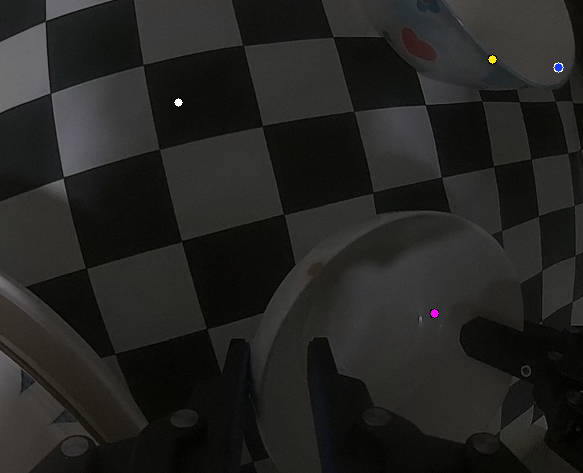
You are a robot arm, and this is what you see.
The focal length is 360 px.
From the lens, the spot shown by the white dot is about 5.2in away.
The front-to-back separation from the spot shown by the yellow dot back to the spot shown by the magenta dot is 2.1in.
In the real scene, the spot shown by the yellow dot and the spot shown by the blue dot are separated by 2.1in, point to point.
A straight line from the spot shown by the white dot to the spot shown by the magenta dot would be 5.8in long.
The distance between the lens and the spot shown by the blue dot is 4.7in.
